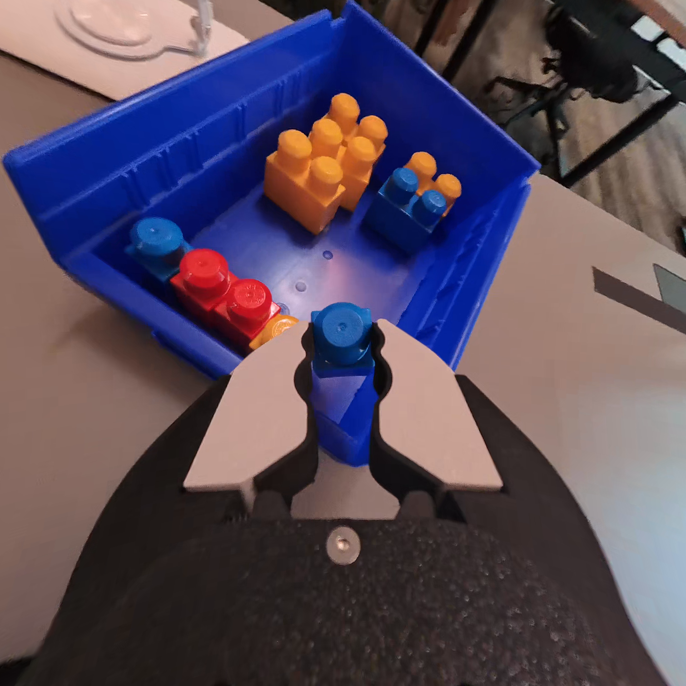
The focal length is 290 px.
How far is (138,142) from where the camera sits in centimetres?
15.4

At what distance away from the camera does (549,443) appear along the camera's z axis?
0.969ft

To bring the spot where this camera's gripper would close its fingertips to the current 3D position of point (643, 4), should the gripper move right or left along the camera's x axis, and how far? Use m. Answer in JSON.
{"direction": "right", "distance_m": 1.018}

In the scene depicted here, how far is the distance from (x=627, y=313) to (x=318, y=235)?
480 mm

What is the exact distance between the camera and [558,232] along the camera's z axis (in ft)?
1.425

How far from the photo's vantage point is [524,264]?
38.0 cm

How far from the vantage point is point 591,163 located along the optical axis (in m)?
1.697

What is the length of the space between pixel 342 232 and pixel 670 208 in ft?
11.589

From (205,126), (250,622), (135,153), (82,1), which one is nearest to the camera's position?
(250,622)

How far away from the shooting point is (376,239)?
29.9cm

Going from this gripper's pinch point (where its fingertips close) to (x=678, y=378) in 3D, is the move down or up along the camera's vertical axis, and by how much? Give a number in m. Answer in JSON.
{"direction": "down", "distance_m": 0.061}

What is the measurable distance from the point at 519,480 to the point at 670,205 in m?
3.709

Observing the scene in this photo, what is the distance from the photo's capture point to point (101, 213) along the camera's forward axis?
0.158 metres

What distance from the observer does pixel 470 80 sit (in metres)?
1.923

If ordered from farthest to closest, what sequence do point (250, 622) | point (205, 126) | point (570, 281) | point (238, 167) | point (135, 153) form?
point (570, 281), point (238, 167), point (205, 126), point (135, 153), point (250, 622)

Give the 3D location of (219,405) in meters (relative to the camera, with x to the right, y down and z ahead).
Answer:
(-0.035, 0.018, 0.082)

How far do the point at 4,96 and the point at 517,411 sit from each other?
51.7 centimetres

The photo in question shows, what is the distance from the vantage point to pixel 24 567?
0.151 meters

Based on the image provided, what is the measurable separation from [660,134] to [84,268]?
472.0 centimetres

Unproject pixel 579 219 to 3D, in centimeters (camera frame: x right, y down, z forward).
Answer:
(38.7, -20.2, 47.1)

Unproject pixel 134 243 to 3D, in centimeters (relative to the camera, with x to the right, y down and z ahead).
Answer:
(-12.0, -5.7, 16.5)

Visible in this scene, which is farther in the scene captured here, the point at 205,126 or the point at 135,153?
the point at 205,126

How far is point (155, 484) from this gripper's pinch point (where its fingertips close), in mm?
99

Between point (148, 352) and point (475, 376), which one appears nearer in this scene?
point (148, 352)

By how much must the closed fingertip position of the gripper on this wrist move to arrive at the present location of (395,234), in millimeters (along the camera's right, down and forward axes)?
(53, -101, 146)

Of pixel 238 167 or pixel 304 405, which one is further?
pixel 238 167

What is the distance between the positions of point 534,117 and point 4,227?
2.895 m
